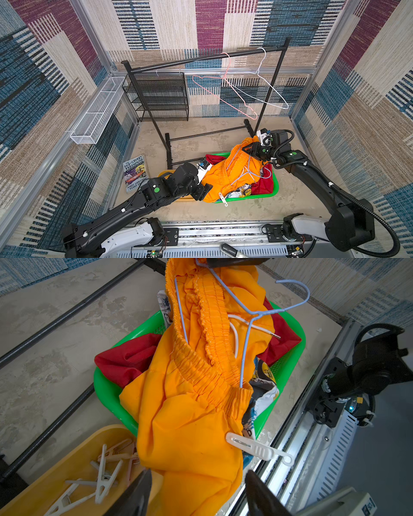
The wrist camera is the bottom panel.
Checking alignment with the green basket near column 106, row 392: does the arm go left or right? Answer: left
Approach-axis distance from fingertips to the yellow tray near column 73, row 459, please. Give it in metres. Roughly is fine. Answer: 0.08m
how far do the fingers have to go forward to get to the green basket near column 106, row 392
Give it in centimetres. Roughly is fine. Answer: 12cm
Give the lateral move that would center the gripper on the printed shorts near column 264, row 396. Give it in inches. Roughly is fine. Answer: 4in to the right
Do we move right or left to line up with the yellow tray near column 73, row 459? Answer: left
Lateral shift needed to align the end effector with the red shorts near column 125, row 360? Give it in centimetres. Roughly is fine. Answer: 11cm to the left
